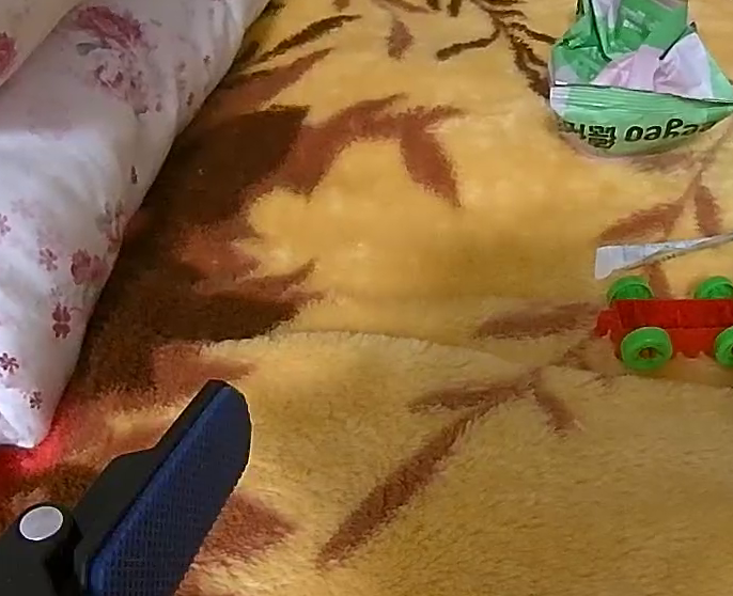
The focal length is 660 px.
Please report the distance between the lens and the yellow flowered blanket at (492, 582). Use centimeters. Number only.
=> 18.2
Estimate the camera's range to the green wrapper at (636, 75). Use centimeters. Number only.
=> 26.5
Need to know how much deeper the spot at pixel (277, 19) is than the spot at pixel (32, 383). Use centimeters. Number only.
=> 22.4
